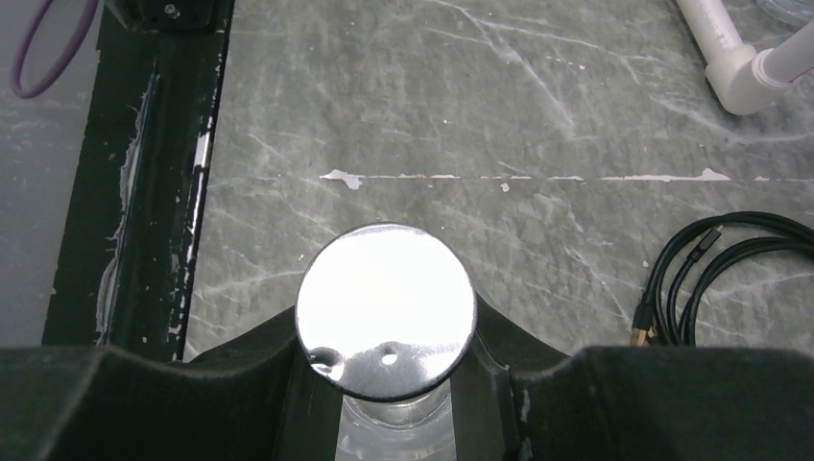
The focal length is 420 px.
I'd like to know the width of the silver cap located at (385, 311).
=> 3.3 cm
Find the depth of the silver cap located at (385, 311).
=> 7.6 cm
